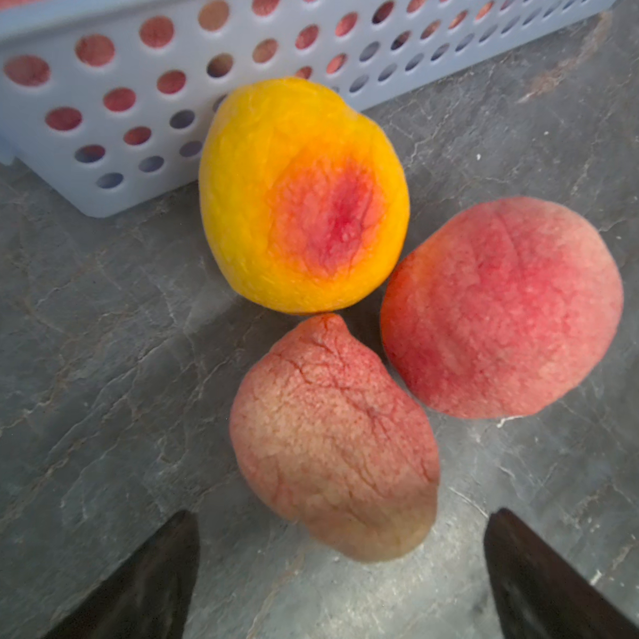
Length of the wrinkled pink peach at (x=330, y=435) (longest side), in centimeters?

~6.6 cm.

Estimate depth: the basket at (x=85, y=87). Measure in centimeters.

~8.9 cm.

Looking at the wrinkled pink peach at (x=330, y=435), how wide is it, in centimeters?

~4.6 cm.

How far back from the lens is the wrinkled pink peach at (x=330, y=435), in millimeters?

~91 mm.

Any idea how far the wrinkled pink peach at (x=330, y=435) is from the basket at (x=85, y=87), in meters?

~0.102 m.

